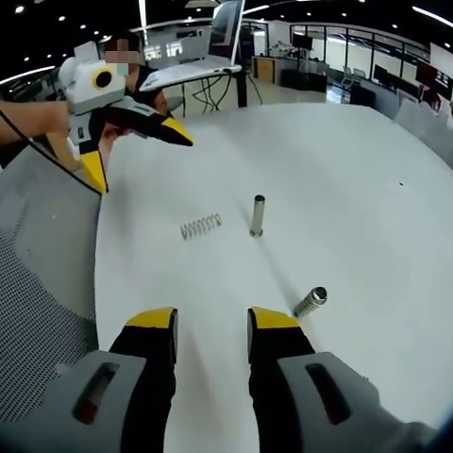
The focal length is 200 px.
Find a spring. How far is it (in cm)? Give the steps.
Pixel: (200, 226)
Endpoints: (181, 233), (221, 219)
Apparent size = √((221 − 181)² + (233 − 219)²) = 42 px
True size ≈ 5.5 cm
Distance = focal length × true size ÷ apparent size = 200 × 5.5 ÷ 42 = 26.2 cm
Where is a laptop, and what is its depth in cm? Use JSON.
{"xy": [219, 60], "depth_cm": 45.1}
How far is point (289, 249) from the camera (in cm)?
22.1
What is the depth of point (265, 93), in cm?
323.7
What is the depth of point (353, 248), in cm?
20.5
